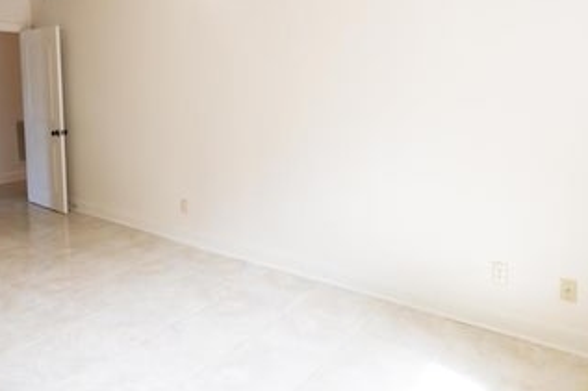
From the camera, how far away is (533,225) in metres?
2.78

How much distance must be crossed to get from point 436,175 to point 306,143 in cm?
92

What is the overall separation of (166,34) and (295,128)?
1.56 meters

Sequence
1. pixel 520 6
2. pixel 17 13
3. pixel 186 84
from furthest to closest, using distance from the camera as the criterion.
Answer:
pixel 17 13 > pixel 186 84 > pixel 520 6

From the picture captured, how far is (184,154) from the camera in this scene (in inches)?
169

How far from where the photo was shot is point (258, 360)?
264 cm

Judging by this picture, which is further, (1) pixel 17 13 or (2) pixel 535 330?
(1) pixel 17 13

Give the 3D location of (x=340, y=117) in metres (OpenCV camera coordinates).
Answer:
(0.29, -0.52, 3.32)

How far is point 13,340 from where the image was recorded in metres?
2.73

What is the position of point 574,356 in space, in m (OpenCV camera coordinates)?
(1.38, 0.79, 2.75)

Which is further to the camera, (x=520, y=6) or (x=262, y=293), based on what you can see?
(x=262, y=293)

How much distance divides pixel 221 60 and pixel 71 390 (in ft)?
8.26

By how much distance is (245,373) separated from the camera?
2521 mm

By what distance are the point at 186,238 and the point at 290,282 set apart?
1.24 m

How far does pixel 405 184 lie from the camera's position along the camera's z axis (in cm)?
316

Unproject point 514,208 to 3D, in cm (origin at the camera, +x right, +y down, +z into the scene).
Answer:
(115, 5, 281)

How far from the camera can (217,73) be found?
153 inches

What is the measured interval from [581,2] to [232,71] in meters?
2.27

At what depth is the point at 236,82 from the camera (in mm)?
3796

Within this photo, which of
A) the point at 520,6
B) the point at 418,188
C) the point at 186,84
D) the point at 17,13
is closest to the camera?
the point at 520,6

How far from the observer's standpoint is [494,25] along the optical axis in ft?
8.82

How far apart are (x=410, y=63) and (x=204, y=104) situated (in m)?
1.76
